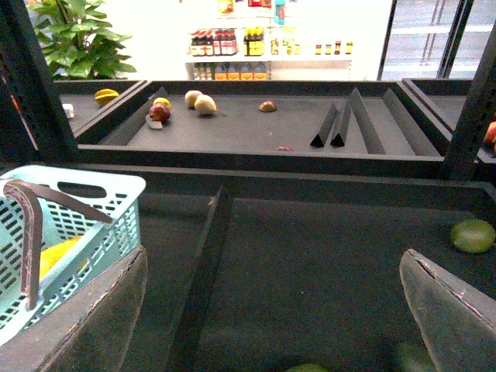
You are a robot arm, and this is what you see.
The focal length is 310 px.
Operator: How far away does the basket at (104, 243) sit from the point where this was shot (cm)? A rough figure will do. Just the number.
Robot: 47
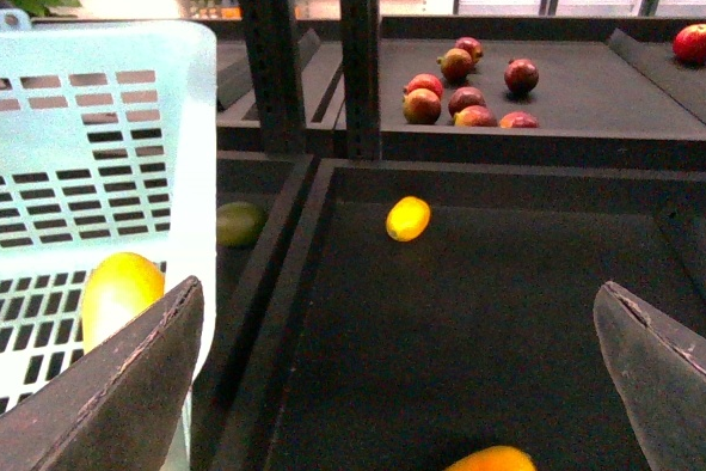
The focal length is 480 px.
Operator: How far away does the lemon at (127, 282) sit from the point where this was shot (cm)? A rough figure will do. Just the number.
Robot: 30
